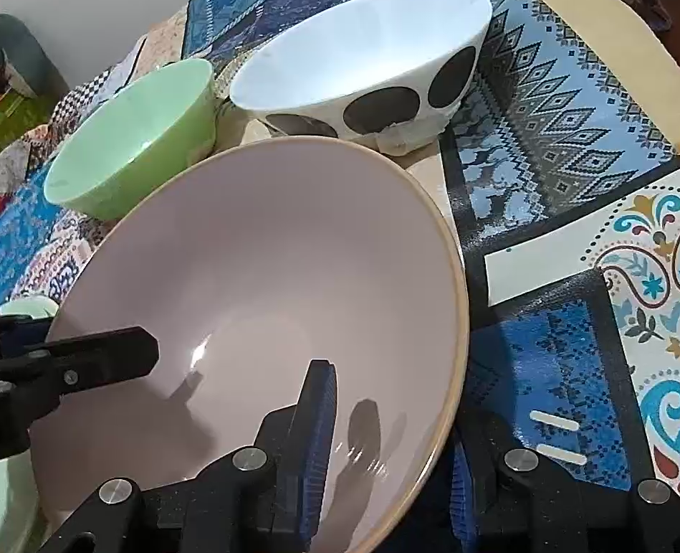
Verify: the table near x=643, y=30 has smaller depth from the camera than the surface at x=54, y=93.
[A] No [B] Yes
[B]
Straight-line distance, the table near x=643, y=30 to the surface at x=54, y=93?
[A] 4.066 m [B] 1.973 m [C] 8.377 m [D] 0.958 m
[B]
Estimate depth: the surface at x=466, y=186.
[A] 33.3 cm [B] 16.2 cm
[B]
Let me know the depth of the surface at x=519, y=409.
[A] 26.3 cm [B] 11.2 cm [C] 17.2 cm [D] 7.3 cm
[B]
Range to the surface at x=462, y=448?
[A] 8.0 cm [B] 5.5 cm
[A]
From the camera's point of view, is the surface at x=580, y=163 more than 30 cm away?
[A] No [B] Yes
[A]
